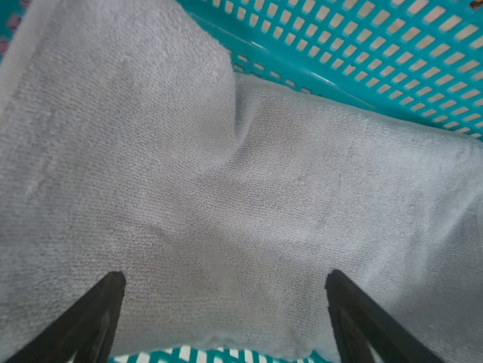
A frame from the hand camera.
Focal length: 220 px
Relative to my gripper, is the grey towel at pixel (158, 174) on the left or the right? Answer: That's left.
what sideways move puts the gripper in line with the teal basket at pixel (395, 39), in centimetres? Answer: Approximately 10.9 cm right.
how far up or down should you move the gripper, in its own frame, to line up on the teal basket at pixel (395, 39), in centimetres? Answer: Move 8.9 cm up.
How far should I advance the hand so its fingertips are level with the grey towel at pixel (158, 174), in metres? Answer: The grey towel at pixel (158, 174): 0.056 m.
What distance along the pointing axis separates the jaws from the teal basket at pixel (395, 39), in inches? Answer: That'd be 3.6 in.
